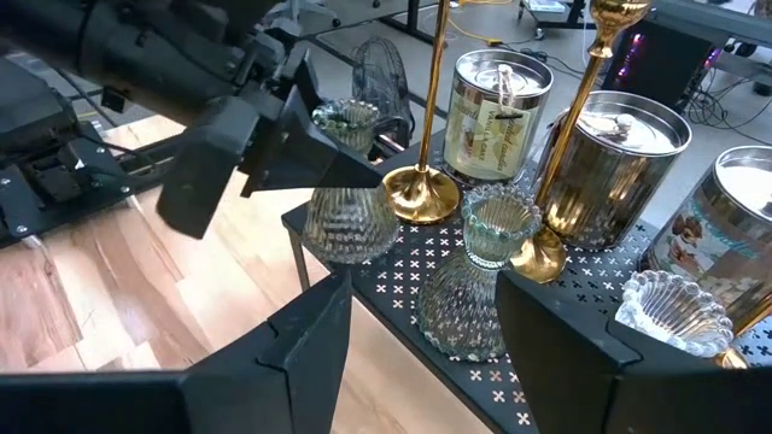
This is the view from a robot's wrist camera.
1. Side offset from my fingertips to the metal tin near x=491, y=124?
2.4 inches to the right
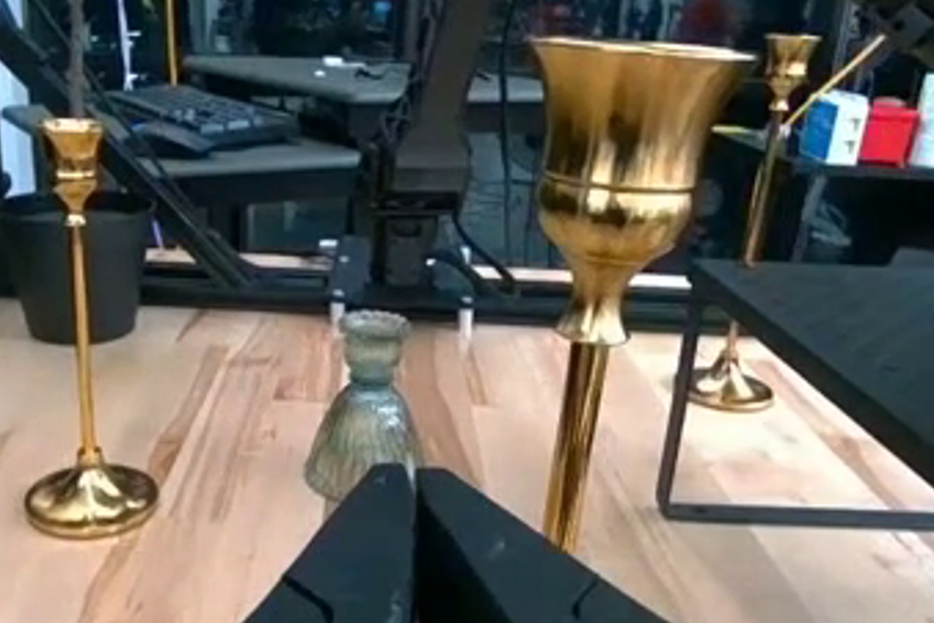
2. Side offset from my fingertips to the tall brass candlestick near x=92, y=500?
5.4 inches to the left
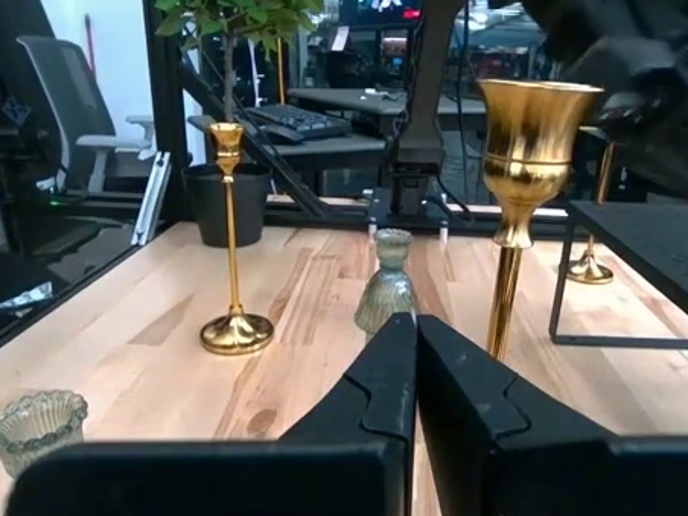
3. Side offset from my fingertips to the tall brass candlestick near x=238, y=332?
5.4 inches to the left
